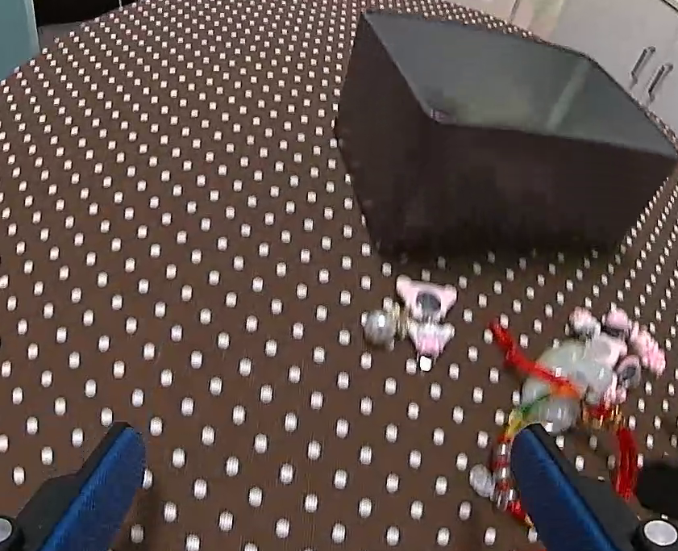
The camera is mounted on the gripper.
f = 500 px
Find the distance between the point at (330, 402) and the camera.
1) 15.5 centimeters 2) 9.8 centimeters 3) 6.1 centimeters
1
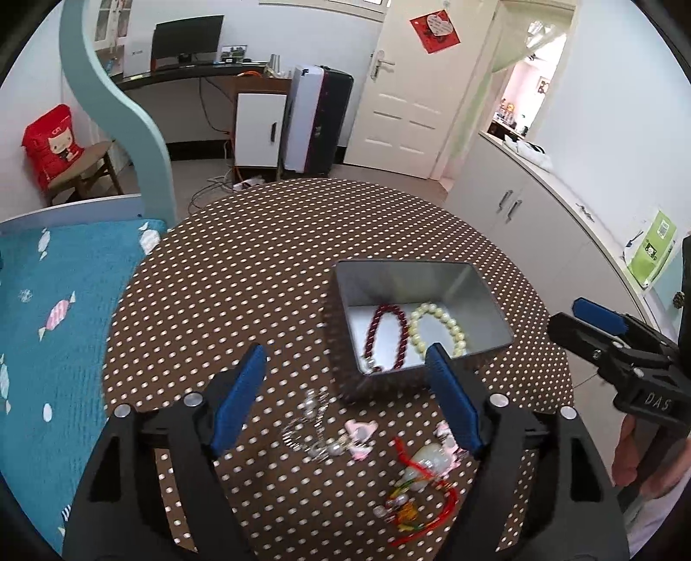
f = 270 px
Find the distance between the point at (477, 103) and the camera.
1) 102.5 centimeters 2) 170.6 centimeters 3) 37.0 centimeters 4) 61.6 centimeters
2
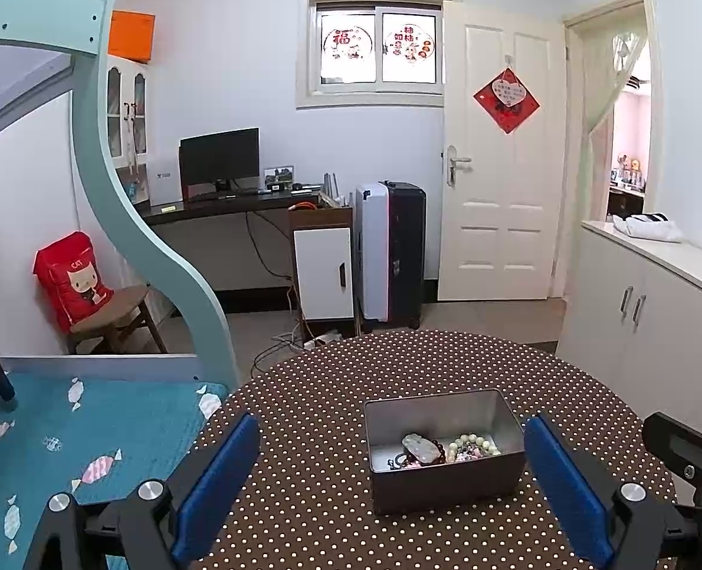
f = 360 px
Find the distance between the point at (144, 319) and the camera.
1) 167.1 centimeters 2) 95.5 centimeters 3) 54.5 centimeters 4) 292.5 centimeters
1
